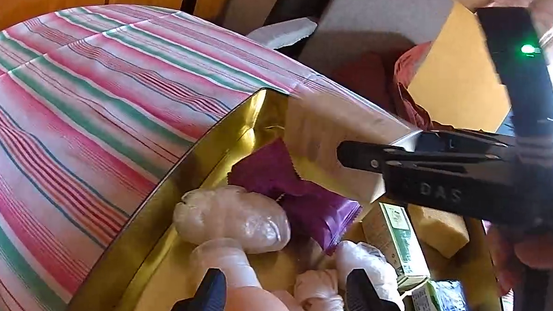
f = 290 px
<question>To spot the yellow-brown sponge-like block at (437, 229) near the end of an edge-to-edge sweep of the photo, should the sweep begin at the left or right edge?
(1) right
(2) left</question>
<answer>2</answer>
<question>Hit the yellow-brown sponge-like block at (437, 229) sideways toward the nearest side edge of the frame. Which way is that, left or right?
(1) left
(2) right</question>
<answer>2</answer>
